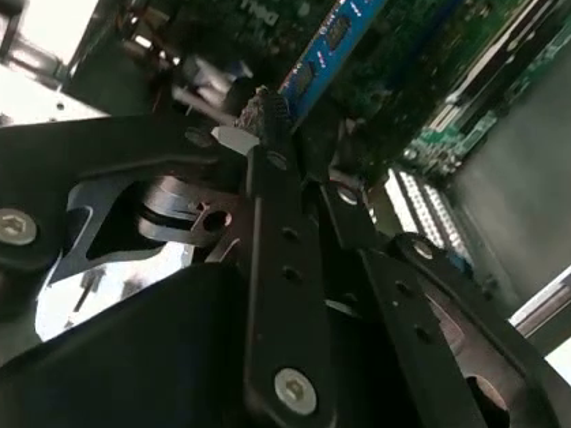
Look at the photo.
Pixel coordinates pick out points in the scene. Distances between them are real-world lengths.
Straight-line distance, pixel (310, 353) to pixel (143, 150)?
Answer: They're about 0.052 metres apart.
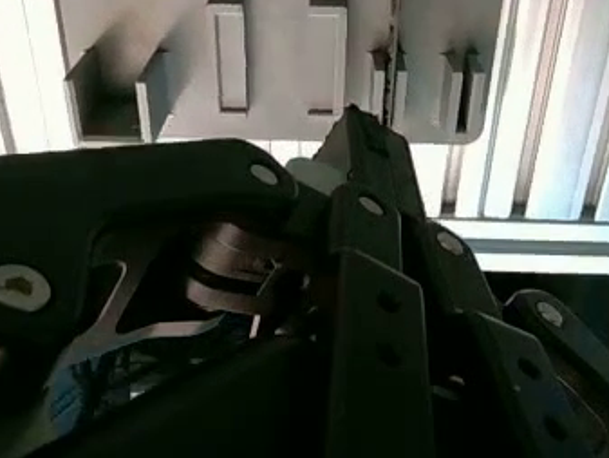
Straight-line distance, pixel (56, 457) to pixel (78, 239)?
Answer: They're about 0.029 metres apart.
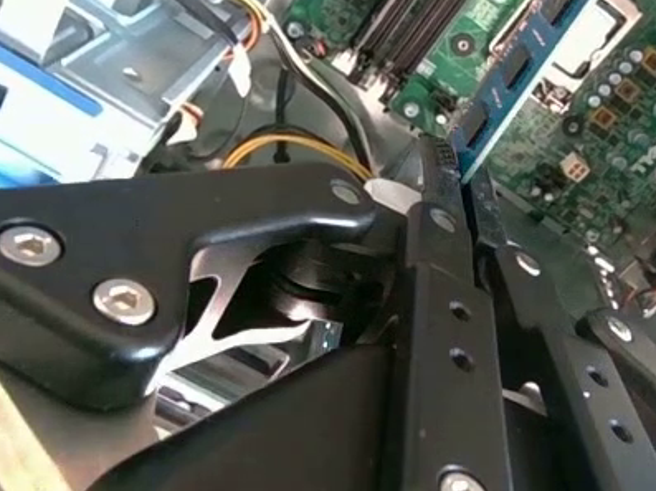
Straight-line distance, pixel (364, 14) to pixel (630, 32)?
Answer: They're about 0.132 metres apart.
